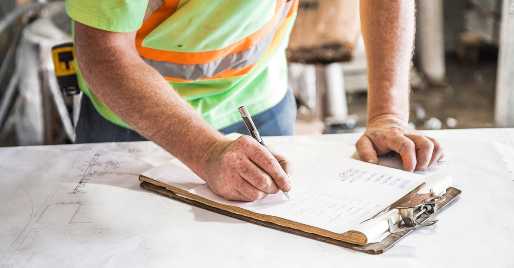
<question>Tell me how far into the scene the metal clipboard clip at (x=414, y=210) sits, measured from the camera. Round it.</question>
<answer>approx. 0.74m</answer>
<question>What's the end-to-end length of the white paper at (x=318, y=187)? Round it.</question>
<answer>approx. 0.29m</answer>
<question>Which is at a greater distance from the camera, the blue jeans or the white paper at (x=318, y=187)?</question>
<answer>the blue jeans</answer>
